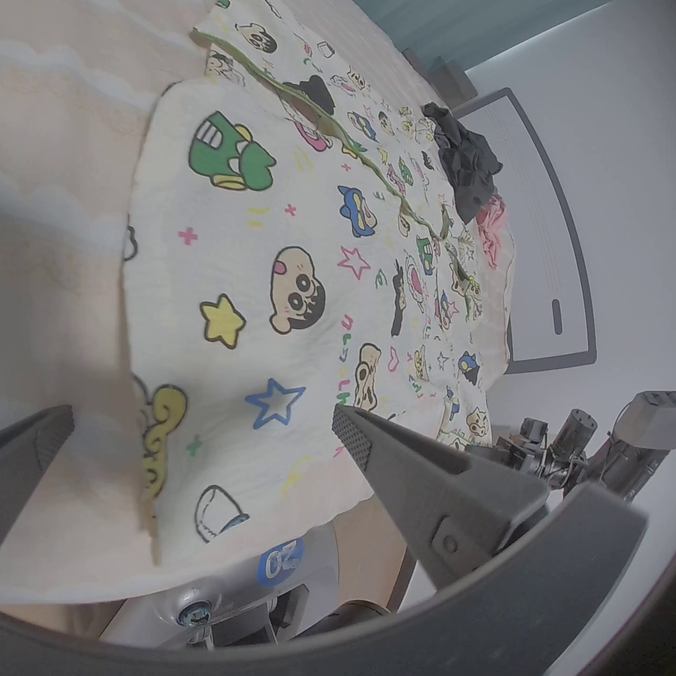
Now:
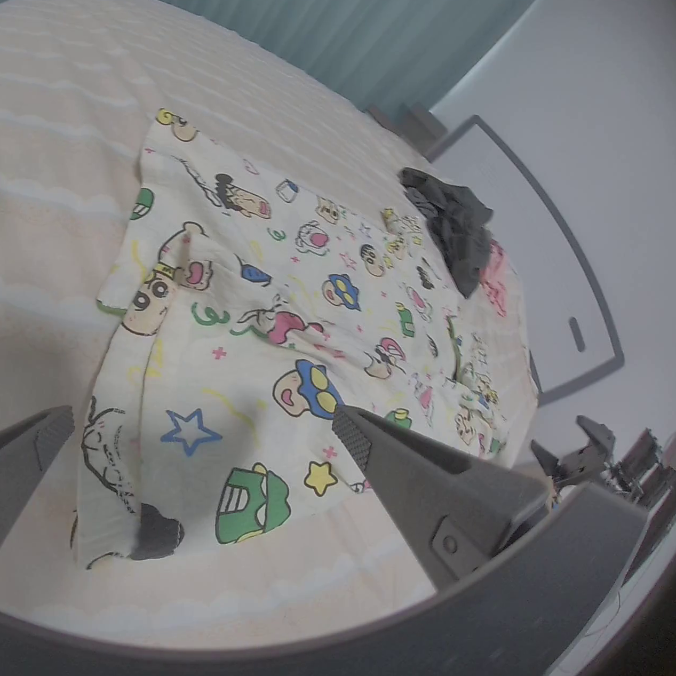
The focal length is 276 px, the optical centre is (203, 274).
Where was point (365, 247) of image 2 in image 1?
[381, 114]
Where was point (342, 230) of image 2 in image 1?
[366, 95]
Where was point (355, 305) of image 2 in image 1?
[372, 140]
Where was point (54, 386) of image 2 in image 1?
[160, 61]
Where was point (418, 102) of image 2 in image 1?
[455, 60]
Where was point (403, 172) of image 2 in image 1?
[426, 106]
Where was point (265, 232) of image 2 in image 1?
[308, 62]
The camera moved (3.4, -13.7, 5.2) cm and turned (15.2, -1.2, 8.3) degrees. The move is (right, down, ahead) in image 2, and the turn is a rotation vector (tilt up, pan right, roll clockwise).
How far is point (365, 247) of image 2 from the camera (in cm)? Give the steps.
Match in image 1: (381, 114)
Lens distortion: too large to triangulate
Depth by eye ≈ 31.5 cm
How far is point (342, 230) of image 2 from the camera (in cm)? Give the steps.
Match in image 1: (366, 95)
Lens distortion: too large to triangulate
Depth by eye ≈ 31.0 cm
